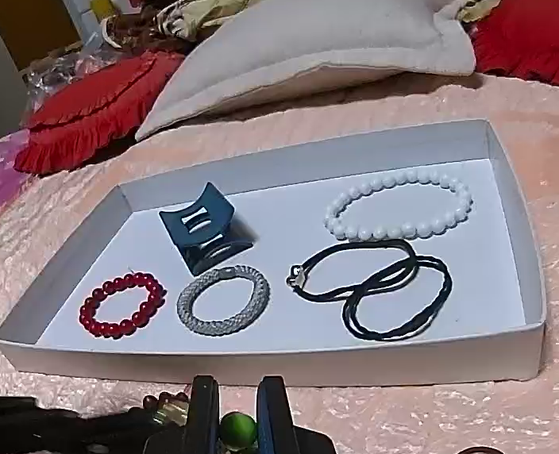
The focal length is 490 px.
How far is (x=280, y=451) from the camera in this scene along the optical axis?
0.08 meters

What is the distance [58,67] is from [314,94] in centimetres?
81.2

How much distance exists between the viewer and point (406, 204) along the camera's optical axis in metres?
0.33

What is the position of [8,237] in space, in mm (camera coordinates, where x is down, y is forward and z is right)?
(9, 543, -335)

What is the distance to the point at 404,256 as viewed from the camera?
11.28 inches

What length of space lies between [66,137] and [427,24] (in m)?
0.51

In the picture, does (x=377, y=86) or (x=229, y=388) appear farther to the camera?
(x=377, y=86)

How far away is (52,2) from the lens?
52.96 inches

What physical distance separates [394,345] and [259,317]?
0.11 metres

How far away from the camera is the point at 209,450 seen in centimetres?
8.3

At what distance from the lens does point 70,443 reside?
0.18 m

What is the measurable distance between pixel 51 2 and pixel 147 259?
1.38m

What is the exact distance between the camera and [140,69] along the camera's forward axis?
68.8 centimetres

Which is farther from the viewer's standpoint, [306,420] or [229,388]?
[229,388]

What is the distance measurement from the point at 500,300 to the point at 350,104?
1.095ft

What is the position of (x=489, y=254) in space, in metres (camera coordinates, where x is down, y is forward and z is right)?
(0.014, 0.266, 0.122)

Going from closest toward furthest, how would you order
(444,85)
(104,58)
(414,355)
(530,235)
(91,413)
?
(414,355)
(530,235)
(91,413)
(444,85)
(104,58)

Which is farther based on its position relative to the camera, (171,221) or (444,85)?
(444,85)

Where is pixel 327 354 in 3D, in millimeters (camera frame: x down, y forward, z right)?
(55, 206, 21)

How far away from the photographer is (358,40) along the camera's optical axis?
0.49 meters

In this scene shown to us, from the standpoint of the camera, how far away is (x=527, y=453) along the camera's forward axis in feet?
0.53

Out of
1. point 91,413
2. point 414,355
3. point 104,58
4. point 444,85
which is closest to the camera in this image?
point 414,355

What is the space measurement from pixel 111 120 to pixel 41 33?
109.1cm
